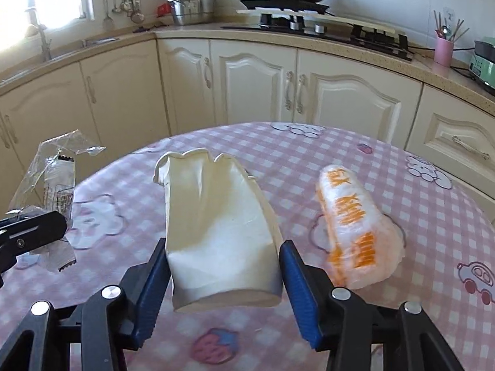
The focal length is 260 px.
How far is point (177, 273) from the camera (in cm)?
10.4
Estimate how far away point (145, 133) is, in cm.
138.2
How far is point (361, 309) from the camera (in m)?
0.064
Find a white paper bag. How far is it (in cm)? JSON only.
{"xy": [217, 230], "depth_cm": 11.7}
